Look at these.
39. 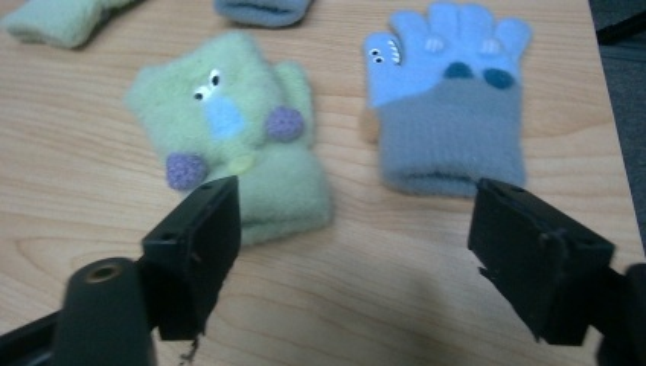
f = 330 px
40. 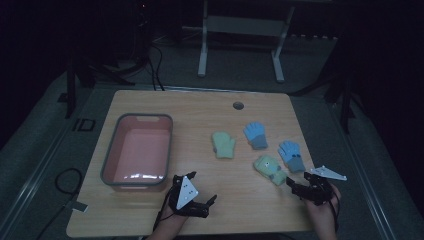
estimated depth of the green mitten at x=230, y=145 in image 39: 0.140 meters
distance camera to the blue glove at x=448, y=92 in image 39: 0.152 meters
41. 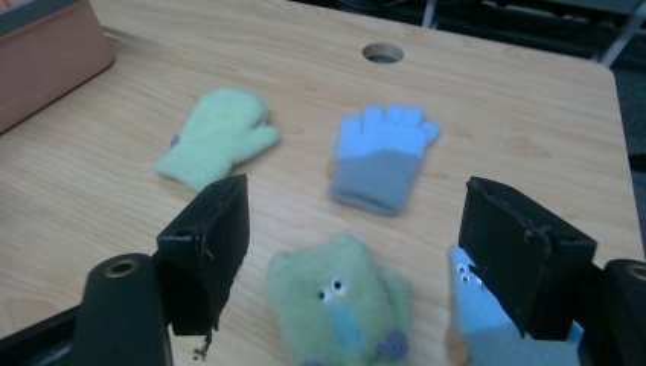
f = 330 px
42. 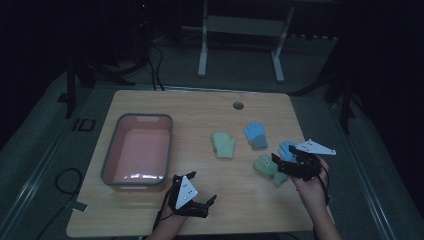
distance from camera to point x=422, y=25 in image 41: 1.651 meters
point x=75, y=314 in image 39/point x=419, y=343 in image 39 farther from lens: Point x=419, y=343 in image 39
